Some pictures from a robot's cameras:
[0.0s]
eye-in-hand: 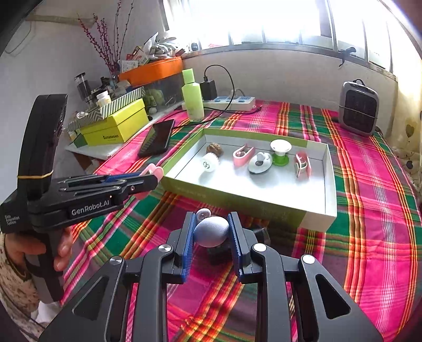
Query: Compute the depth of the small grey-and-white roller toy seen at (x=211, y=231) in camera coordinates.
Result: 10.1 centimetres
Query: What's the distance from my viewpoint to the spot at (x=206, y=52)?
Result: 53.8 centimetres
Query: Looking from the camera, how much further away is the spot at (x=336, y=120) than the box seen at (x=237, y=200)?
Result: 16.4 centimetres
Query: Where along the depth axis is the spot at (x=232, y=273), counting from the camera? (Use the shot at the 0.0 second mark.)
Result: 14.6 centimetres
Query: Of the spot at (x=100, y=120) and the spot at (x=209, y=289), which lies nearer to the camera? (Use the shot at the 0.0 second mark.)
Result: the spot at (x=209, y=289)
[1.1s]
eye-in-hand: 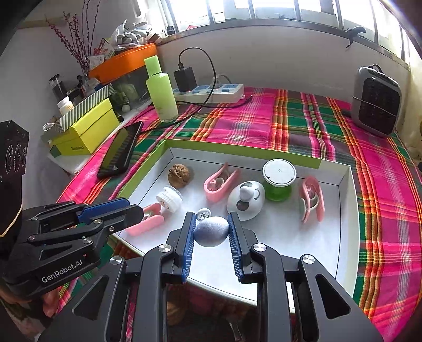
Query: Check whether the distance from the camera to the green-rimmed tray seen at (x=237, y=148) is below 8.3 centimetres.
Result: no
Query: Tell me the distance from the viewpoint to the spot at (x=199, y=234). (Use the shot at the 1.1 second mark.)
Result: 10.4 centimetres
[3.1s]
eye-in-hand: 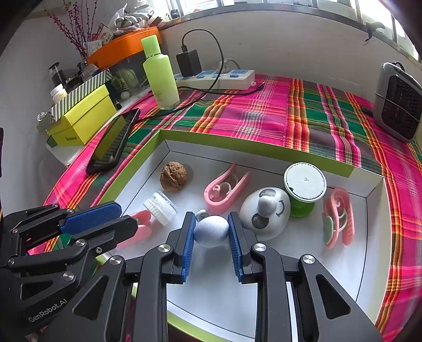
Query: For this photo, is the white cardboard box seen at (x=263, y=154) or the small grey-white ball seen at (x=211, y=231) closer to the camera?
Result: the small grey-white ball
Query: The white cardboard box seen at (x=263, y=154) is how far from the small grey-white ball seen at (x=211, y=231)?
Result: 8.0 centimetres
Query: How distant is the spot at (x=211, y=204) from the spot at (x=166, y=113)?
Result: 22.1 centimetres
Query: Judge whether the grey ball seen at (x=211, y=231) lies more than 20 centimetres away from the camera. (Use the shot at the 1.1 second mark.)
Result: no
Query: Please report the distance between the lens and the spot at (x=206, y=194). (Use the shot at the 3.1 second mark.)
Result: 12.9 centimetres
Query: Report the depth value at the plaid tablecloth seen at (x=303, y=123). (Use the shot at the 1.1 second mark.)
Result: 24.8 centimetres
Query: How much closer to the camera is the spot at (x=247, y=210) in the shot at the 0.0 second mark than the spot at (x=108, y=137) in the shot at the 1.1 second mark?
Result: 20.6 centimetres
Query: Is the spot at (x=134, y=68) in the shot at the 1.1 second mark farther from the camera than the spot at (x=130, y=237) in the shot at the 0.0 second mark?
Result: yes
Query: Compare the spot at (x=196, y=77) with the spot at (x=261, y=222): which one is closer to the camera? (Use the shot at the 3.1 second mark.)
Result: the spot at (x=261, y=222)
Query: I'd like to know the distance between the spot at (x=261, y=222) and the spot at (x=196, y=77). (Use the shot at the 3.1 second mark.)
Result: 35.4 centimetres
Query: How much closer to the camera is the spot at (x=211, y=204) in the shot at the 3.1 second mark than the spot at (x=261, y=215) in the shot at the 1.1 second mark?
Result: 3.2 centimetres
